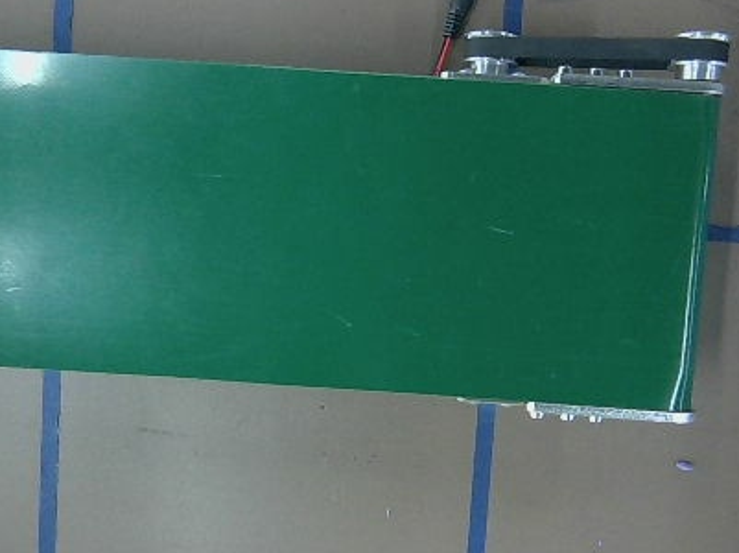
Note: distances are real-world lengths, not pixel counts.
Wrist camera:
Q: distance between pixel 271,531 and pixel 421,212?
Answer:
~20.9 centimeters
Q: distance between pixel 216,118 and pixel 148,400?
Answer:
~17.2 centimeters
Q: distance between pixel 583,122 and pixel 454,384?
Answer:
~13.6 centimeters
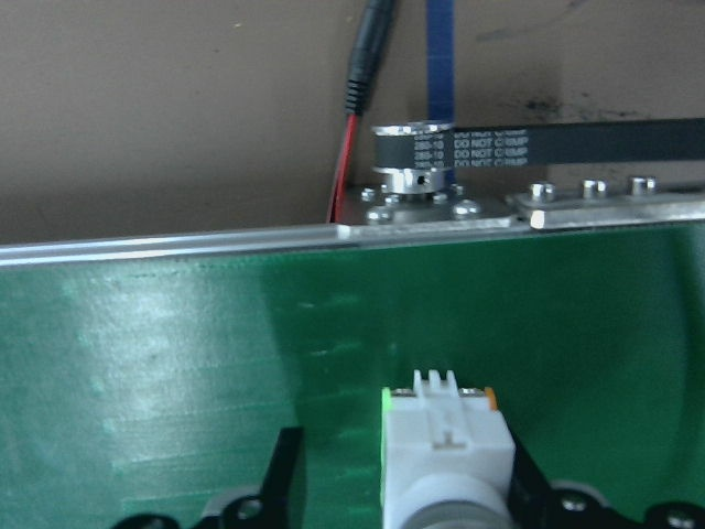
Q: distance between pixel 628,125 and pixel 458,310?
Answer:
~6.9 centimeters
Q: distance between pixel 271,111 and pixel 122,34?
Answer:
~5.9 centimeters
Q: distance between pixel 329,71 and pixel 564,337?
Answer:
~12.4 centimeters
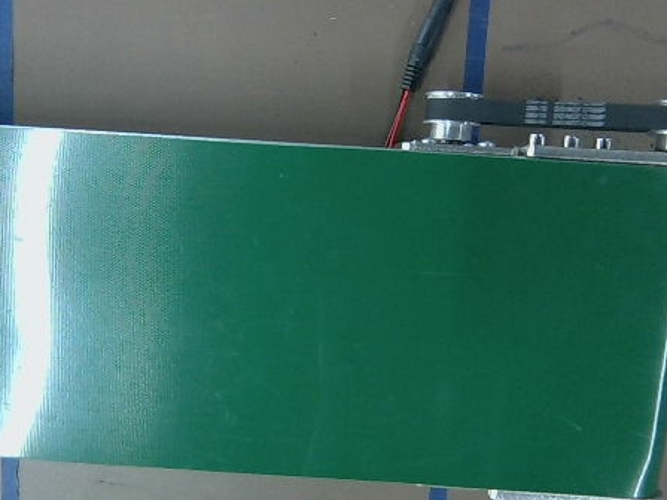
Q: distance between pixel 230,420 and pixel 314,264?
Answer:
~8.1 centimeters
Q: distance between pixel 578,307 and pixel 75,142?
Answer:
~22.9 centimeters
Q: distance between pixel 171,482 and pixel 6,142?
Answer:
~20.6 centimeters
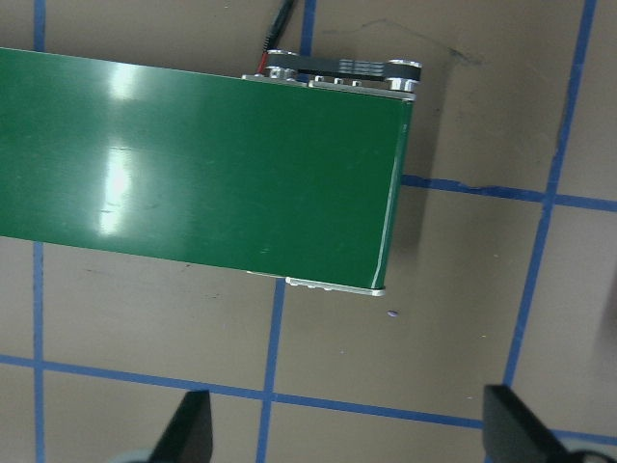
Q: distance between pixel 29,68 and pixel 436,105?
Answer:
~33.5 centimeters
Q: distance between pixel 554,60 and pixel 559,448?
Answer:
~37.5 centimeters
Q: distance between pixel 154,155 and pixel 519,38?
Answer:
~32.4 centimeters
